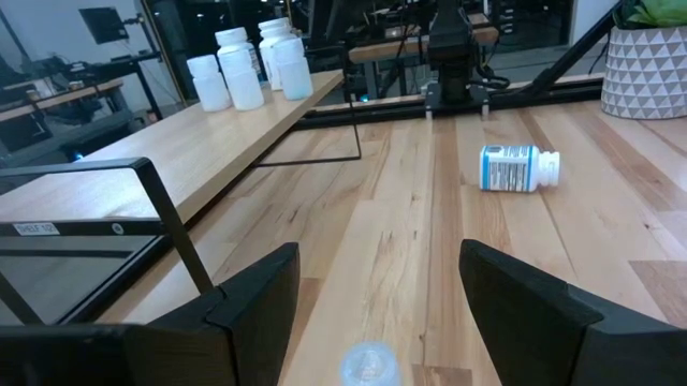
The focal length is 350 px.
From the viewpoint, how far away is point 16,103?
2.554 meters

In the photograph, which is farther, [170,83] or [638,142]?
[170,83]

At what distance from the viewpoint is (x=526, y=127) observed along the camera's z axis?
57.5 cm

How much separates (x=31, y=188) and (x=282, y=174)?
35.0cm

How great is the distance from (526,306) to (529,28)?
13.502 ft

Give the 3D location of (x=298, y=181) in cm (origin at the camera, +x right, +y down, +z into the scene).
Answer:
(-7.6, -2.3, 55.4)

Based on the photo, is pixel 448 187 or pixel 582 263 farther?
pixel 448 187

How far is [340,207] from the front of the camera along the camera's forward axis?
1.511 feet

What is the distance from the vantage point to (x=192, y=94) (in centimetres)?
365.3

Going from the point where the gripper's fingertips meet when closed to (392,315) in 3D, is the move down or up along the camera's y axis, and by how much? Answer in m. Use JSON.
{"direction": "down", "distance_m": 0.080}

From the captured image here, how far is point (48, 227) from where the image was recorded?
0.703 ft

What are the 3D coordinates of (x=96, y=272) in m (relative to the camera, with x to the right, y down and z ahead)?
(-0.289, 0.088, 0.397)

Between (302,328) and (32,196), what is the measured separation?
230 millimetres

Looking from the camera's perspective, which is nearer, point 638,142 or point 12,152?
point 638,142

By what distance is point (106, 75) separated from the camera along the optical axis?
3065 mm

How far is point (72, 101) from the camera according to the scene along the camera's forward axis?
9.331 feet

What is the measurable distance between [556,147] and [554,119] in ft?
0.395

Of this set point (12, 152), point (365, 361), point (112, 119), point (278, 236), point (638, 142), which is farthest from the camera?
point (112, 119)

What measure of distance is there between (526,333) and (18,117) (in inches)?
138.43

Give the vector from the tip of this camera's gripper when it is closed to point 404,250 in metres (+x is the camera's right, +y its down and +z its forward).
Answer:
(0.049, 0.036, 0.249)

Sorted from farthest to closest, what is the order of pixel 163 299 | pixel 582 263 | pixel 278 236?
1. pixel 278 236
2. pixel 163 299
3. pixel 582 263

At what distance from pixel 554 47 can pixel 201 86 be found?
4038 millimetres

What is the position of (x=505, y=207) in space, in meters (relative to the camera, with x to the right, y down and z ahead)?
(0.179, 0.012, 0.392)

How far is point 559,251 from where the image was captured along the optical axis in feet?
1.037

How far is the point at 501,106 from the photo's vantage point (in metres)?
0.670

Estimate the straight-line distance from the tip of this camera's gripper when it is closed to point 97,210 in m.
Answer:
0.195

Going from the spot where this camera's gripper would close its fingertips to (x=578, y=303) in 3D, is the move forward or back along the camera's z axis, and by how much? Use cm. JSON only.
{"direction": "back", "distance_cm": 4.5}
